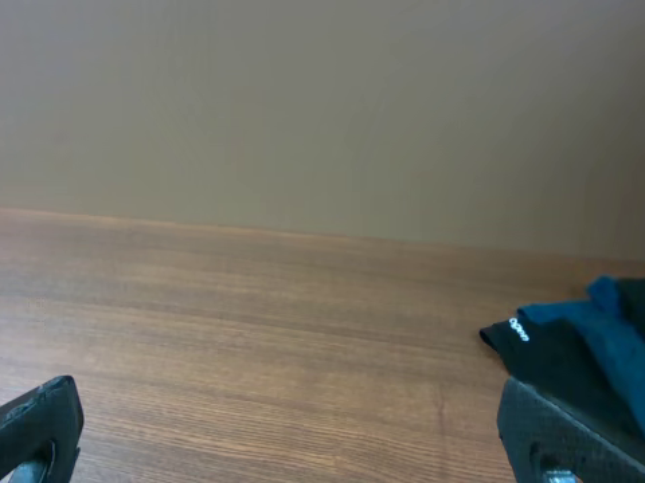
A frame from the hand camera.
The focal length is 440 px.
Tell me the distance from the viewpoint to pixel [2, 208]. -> Roughly 66.8 cm from the viewpoint.
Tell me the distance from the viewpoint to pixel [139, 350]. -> Roughly 38.8 cm from the viewpoint.
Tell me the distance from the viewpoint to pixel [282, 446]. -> Roughly 30.9 cm from the viewpoint.
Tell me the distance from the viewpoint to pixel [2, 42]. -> Roughly 54.8 cm from the viewpoint.
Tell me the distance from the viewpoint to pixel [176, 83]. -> Roughly 55.5 cm from the viewpoint.
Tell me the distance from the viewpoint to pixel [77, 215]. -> Roughly 65.8 cm from the viewpoint.
